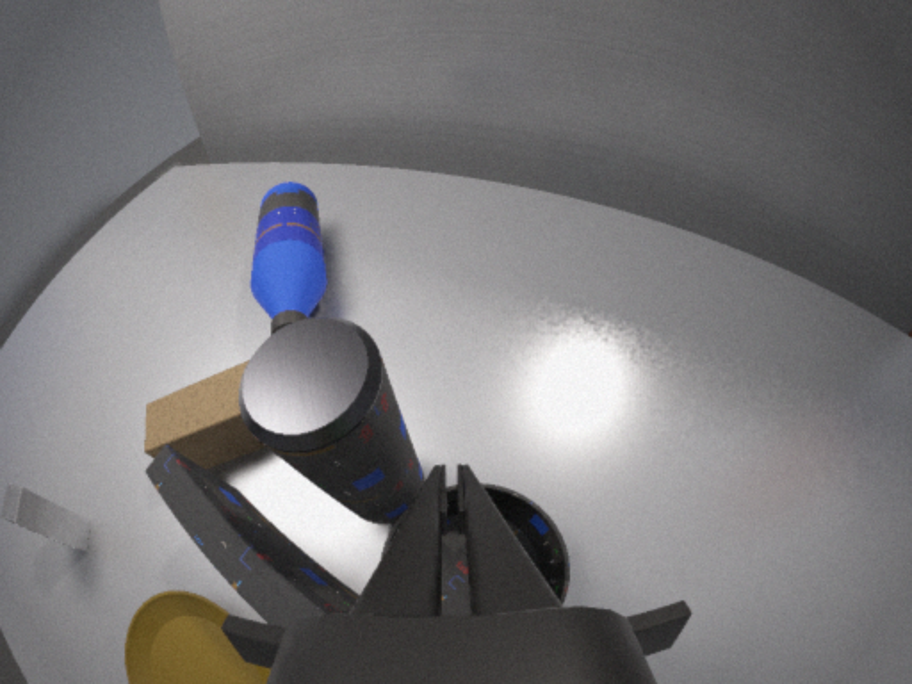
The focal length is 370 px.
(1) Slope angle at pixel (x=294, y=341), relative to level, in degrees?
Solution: 0
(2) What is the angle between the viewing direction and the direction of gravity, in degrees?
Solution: 37
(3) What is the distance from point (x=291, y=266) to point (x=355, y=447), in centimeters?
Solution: 20
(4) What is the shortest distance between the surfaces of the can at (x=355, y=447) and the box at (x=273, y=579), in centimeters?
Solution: 4
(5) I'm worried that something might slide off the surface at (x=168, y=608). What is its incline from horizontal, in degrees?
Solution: 35
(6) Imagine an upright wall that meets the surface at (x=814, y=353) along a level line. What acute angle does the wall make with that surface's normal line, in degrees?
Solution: 0
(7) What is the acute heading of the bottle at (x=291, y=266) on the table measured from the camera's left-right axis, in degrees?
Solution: 71
